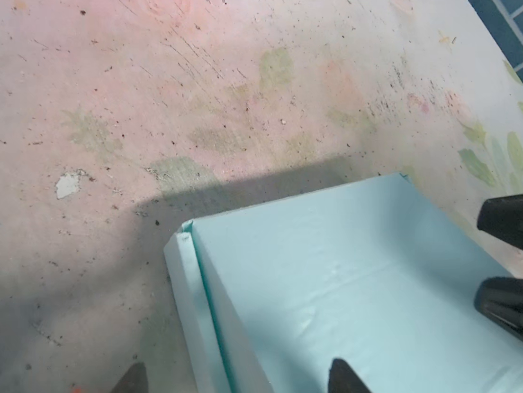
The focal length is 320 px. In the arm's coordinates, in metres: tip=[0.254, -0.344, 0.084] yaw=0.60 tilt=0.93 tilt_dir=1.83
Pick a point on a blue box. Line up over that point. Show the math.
Blue box: at (359, 299)
Where the gripper would land: (171, 359)
Error right in the image ≈ 0.057 m
Error up in the image ≈ 0.022 m
Image right, in the arm's axes = (cos(yaw), sin(yaw)) = (cos(0.60), sin(0.60)) = (0.825, 0.565)
Image up, in the arm's axes = (-sin(yaw), cos(yaw)) = (-0.565, 0.825)
Move = error right * image right + error up * image up = 0.057 * (0.825, 0.565) + 0.022 * (-0.565, 0.825) = (0.035, 0.050) m
New position = tip + move = (0.254, -0.344) + (0.035, 0.050) = (0.289, -0.294) m
Distance to move = sqrt(0.035^2 + 0.050^2) = 0.061 m
Already lined up (within 0.02 m)? 0.061 >= 0.02, so no
